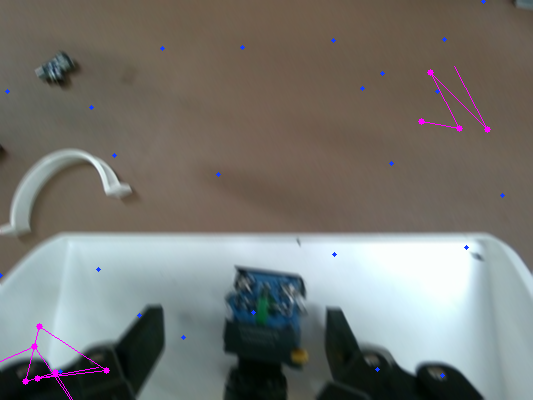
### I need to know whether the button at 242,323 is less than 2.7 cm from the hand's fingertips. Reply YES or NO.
YES

